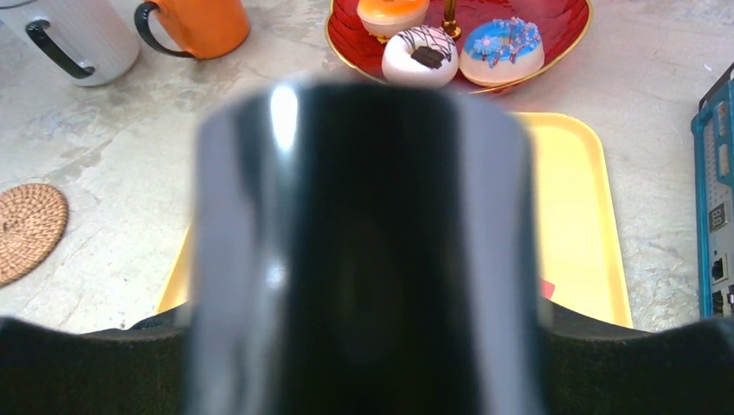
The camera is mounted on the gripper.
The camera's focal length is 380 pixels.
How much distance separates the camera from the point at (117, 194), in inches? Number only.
13.1
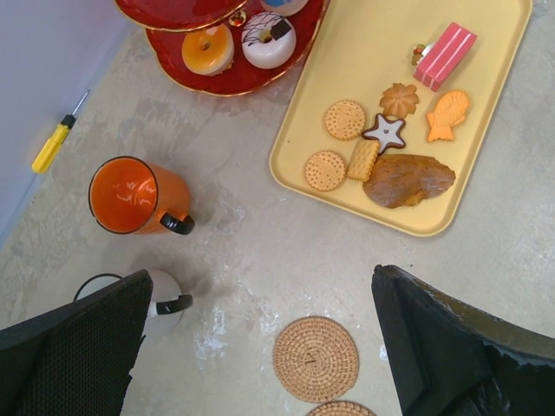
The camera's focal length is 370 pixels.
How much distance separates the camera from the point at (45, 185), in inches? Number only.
21.4
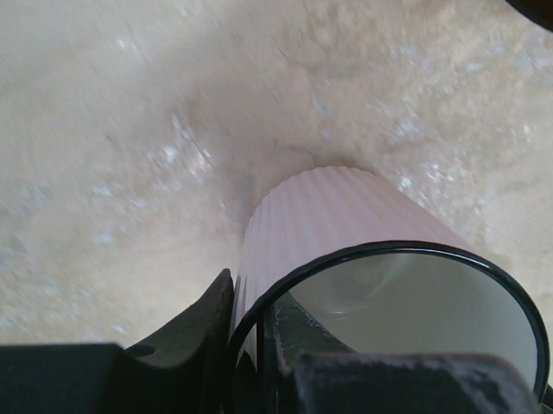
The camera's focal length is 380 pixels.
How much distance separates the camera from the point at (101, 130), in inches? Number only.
6.7
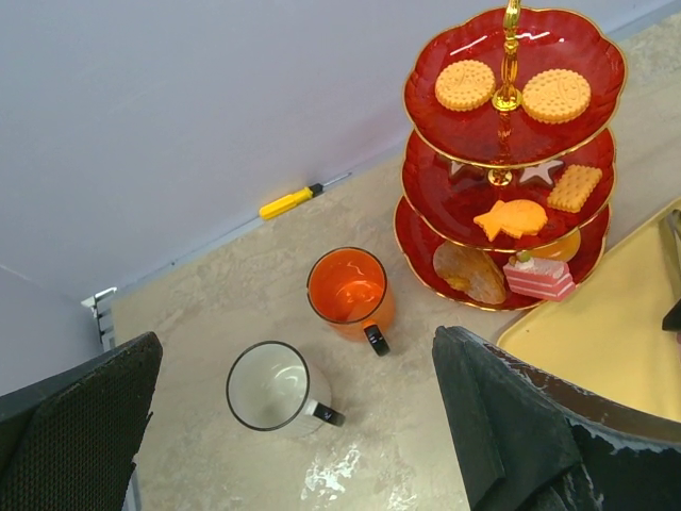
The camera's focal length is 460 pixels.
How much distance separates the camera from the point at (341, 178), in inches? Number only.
26.5
